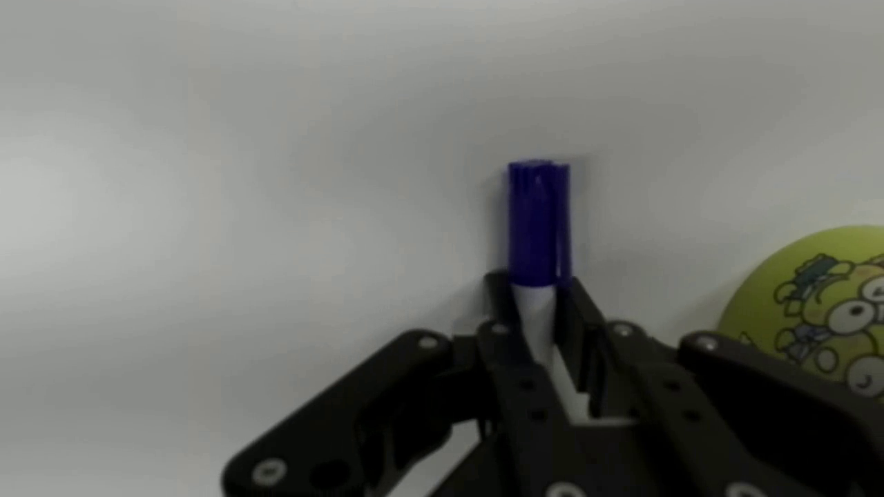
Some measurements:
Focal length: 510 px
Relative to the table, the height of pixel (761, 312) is 1.6 centimetres.
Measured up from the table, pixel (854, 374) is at 5.3 centimetres.
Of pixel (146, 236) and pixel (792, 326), pixel (792, 326) is higher.
